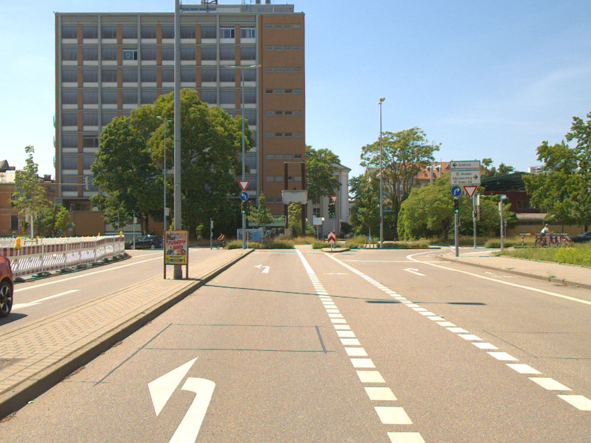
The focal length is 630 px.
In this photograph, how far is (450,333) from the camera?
32.1ft

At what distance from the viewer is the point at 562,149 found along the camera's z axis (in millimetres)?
75918

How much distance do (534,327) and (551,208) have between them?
229 feet

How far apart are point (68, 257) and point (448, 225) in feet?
192

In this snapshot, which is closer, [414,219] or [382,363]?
[382,363]

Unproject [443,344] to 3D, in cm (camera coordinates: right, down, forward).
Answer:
(202, 161, 872)

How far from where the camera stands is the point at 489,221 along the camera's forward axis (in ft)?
246

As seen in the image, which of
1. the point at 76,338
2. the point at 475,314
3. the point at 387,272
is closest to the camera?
the point at 76,338

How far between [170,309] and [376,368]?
5.79m

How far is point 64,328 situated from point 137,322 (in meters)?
1.11

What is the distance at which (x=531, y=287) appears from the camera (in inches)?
728

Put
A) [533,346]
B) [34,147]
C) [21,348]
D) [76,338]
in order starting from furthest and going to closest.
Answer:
[34,147]
[533,346]
[76,338]
[21,348]

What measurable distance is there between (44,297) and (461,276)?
14.0m

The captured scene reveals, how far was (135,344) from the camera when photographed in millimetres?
8429

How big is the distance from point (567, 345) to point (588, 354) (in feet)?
2.03

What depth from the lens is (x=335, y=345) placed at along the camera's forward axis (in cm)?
852

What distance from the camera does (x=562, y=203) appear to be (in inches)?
2884

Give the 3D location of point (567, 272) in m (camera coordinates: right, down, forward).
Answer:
(9.44, 1.71, 22.37)

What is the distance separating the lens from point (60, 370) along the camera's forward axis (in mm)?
6350

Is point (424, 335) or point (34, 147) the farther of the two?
point (34, 147)

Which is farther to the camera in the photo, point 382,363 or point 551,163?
point 551,163

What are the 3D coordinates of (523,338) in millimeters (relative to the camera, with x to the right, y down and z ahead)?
(3366, 1651, 9480)

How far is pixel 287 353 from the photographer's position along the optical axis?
784cm
